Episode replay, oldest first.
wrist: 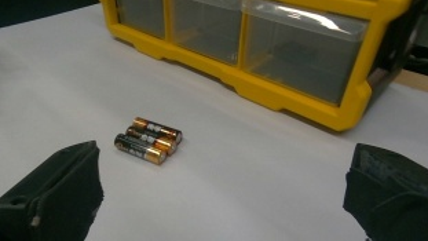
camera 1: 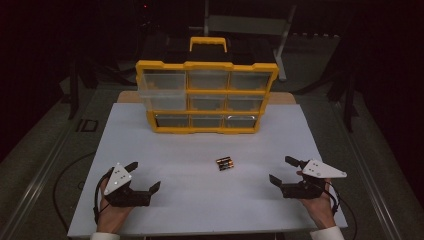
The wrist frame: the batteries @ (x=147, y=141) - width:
0.052 m
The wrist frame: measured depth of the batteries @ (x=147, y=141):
0.271 m
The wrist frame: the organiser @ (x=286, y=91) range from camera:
0.310 m
